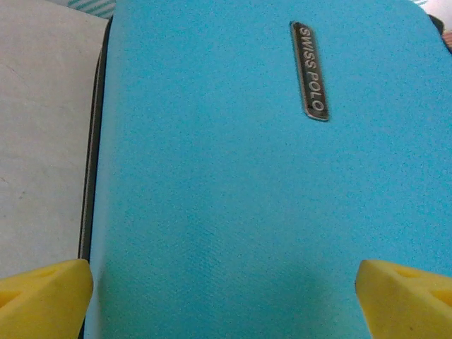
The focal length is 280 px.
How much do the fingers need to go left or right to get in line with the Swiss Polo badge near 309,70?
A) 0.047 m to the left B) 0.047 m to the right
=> B
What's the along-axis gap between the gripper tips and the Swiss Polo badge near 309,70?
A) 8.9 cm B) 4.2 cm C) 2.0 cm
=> A
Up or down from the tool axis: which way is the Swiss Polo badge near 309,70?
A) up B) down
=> A
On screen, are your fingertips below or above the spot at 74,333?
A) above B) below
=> A
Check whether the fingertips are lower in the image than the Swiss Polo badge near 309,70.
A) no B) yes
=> B
